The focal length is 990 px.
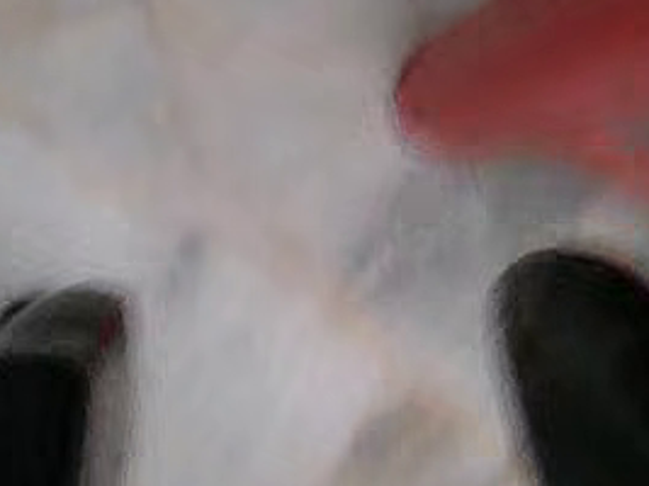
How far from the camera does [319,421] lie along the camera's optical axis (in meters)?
0.637

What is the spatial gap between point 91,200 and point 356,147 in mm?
171

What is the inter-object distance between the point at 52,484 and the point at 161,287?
56.8 cm

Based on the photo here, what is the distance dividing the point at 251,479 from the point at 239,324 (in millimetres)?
101

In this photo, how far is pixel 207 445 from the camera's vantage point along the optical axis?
0.628m

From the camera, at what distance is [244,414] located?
63.0 cm

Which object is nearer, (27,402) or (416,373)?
(27,402)

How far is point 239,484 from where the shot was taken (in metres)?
0.632

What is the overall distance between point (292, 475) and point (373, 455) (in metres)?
0.053

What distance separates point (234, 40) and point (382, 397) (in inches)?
9.69

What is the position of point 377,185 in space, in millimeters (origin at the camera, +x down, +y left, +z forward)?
(-36, -32, 636)

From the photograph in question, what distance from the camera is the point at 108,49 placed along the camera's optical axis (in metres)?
0.608

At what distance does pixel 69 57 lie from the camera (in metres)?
0.604

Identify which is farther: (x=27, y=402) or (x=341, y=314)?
(x=341, y=314)

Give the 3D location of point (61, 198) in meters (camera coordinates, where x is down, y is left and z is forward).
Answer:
(-0.029, 0.166, 0.607)

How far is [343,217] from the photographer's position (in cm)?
63.4

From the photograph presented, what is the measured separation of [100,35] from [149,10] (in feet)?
0.112

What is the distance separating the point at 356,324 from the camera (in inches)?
25.11

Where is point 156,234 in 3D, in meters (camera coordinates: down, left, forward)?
(-0.005, 0.107, 0.617)

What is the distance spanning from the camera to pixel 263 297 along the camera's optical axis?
2.063 ft
